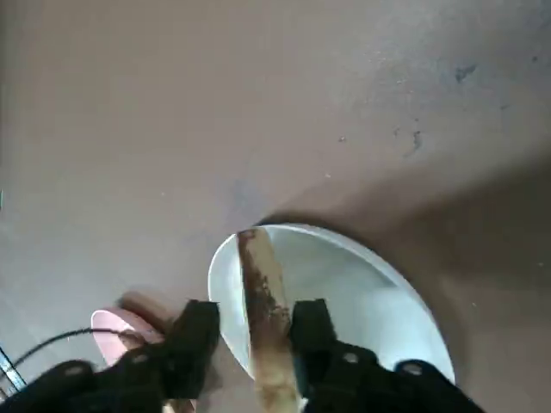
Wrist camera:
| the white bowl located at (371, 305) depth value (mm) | 206 |
